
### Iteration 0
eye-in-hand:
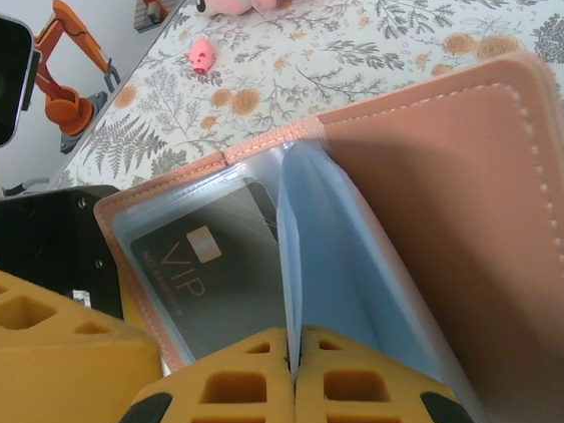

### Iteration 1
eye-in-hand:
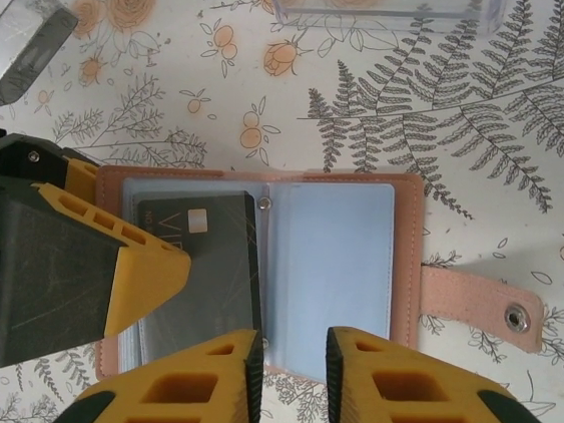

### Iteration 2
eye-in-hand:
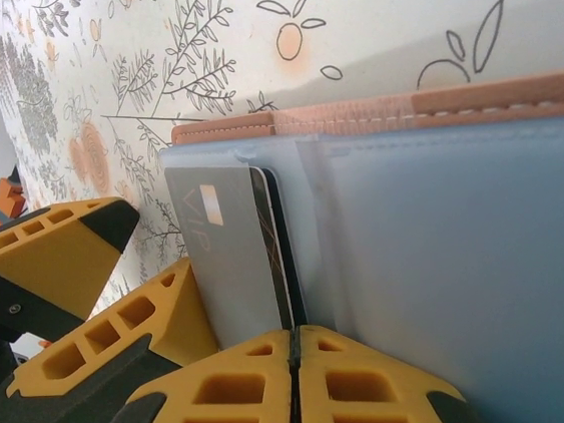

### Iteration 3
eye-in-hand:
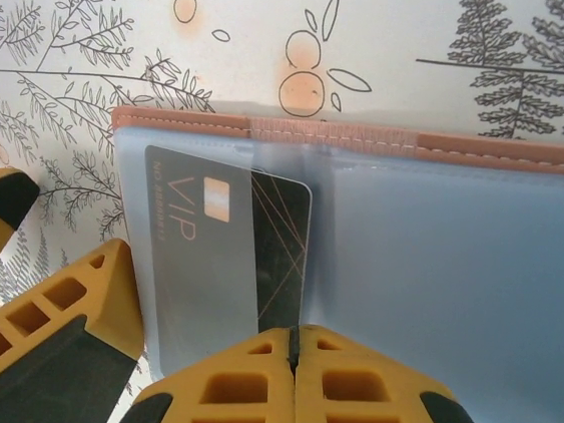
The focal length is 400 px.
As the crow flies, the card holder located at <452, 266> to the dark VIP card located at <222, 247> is 61 mm.
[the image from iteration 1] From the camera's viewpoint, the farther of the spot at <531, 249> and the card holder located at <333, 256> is the card holder located at <333, 256>.
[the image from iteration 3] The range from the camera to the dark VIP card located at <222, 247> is 113 mm.
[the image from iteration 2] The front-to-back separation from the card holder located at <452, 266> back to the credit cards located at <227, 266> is 50 mm.
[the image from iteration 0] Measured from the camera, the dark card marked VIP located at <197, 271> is 131 mm away.
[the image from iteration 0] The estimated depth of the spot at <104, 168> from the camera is 561 mm.
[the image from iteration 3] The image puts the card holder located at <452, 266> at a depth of 83 mm.
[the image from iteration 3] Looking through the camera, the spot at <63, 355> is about 111 mm away.
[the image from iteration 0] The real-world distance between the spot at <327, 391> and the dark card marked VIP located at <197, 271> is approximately 71 mm.
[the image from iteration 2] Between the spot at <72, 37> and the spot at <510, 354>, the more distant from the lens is the spot at <72, 37>.
